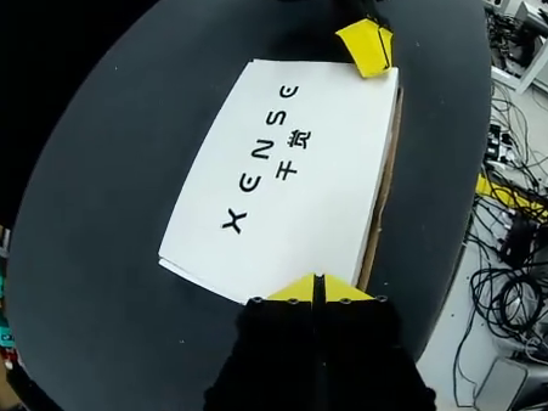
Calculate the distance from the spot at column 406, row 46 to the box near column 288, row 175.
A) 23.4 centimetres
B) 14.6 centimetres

A

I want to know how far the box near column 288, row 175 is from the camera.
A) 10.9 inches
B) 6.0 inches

B

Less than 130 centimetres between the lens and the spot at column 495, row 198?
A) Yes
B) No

A

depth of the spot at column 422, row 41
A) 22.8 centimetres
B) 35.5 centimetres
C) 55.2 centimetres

A

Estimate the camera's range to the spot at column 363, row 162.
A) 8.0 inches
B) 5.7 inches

B

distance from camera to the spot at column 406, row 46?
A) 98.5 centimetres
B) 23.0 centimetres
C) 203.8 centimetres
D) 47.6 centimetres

B

